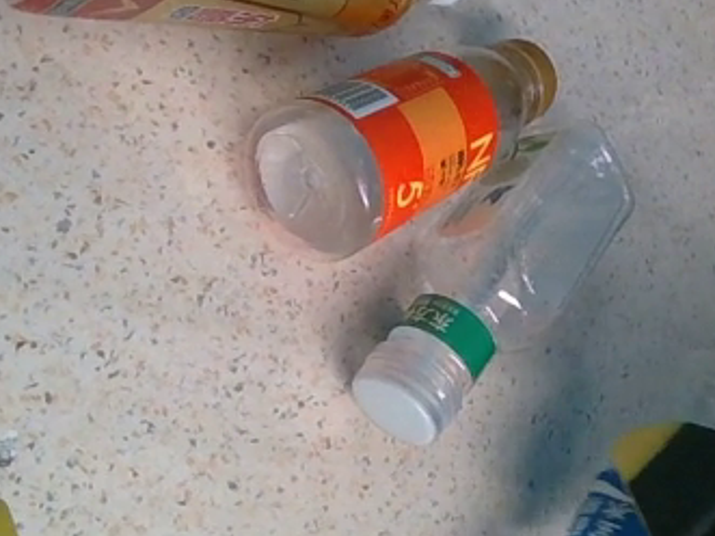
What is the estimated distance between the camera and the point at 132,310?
291 mm

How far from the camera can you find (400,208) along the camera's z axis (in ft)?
0.968

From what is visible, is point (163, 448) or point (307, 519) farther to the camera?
point (307, 519)

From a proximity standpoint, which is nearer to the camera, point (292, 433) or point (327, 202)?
point (327, 202)

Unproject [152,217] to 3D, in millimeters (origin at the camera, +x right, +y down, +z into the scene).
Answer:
(-71, -18, 297)

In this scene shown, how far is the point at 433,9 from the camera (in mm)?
393

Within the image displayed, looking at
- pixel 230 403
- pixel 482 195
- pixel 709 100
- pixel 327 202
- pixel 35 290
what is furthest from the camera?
pixel 709 100

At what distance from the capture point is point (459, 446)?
1.273 ft

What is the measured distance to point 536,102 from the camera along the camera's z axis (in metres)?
0.374

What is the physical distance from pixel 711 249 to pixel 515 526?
0.260 m

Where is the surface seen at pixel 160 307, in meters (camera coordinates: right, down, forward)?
(-0.067, 0.014, 0.297)

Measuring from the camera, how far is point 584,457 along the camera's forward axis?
1.473ft

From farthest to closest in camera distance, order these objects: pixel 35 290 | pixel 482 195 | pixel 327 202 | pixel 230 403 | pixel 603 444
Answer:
1. pixel 603 444
2. pixel 482 195
3. pixel 230 403
4. pixel 327 202
5. pixel 35 290

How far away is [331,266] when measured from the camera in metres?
0.346

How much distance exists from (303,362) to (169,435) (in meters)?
0.061

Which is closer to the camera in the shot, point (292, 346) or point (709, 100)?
point (292, 346)

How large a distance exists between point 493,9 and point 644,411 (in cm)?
24.9

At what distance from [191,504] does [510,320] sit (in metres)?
0.140

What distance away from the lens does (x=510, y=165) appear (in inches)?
14.57

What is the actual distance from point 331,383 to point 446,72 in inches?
5.17

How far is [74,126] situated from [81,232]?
35 millimetres

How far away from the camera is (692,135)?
1.806ft

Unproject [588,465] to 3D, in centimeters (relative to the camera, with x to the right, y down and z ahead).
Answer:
(12.6, 10.7, 45.2)
